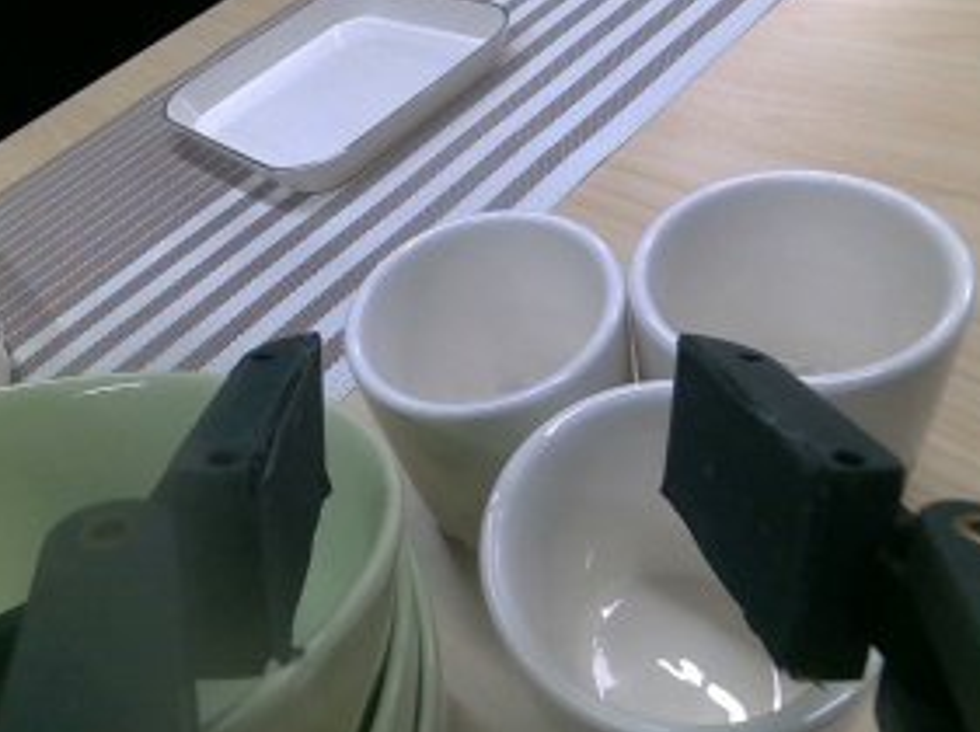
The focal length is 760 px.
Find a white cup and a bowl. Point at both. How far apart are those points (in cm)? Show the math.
White cup: pixel (803, 266), depth: about 17.9 cm
Bowl: pixel (660, 684), depth: about 16.7 cm
Difference in the image plane: about 10.1 cm
Depth difference = 17.9 - 16.7 = 1.2 cm
Total distance = sqrt(difference in the image plane^2 + depth difference^2) = sqrt(10.1^2 + 1.2^2) = 10.2 cm
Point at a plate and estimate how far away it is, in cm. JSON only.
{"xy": [333, 81], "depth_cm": 41.1}
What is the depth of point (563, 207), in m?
0.291
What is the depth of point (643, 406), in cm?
14.1
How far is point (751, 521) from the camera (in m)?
0.083
